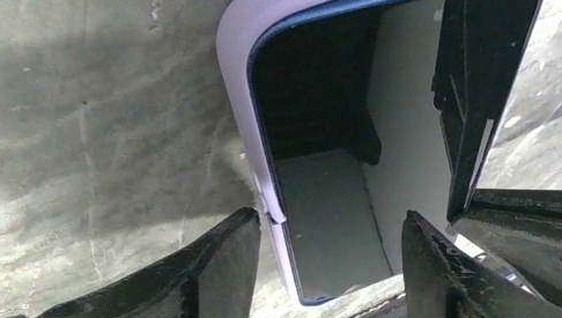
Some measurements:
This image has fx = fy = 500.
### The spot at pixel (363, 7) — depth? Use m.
0.099 metres

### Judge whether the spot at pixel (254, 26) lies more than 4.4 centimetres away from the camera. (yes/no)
yes

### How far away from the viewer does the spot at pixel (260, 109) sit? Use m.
0.112 metres

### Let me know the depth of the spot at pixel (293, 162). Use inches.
5.1 inches

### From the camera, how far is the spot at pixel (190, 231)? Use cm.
15.2 centimetres

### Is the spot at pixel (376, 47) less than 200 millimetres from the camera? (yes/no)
yes

